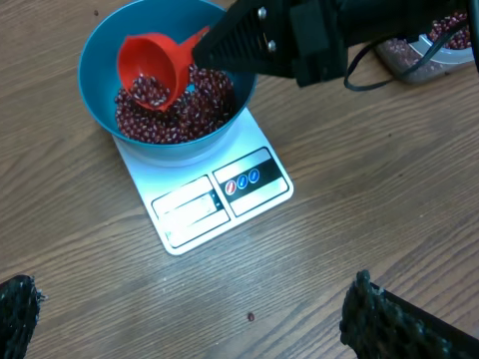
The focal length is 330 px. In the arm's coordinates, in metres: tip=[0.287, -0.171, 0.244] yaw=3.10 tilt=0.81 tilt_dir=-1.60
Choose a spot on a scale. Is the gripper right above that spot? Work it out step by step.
Scale: pixel (215, 194)
Going straight down, the gripper lands at: (196, 299)
Gap right in the picture ~ 0.019 m
Gap up in the picture ~ 0.105 m
Picture right, in the arm's axes = (cos(yaw), sin(yaw)) = (cos(3.10), sin(3.10)) = (-0.999, 0.042)
Picture up, in the arm's axes = (-sin(yaw), cos(yaw)) = (-0.042, -0.999)
Move = gap right * picture right + gap up * picture up = 0.019 * (-0.999, 0.042) + 0.105 * (-0.042, -0.999) = (-0.023, -0.104) m
Goal = tip + move = (0.287, -0.171) + (-0.023, -0.104) = (0.264, -0.275) m
Length of the move = sqrt((-0.023)**2 + (-0.104)**2) = 0.107 m
Lined up (within 0.02 m)? 0.107 >= 0.02, so no
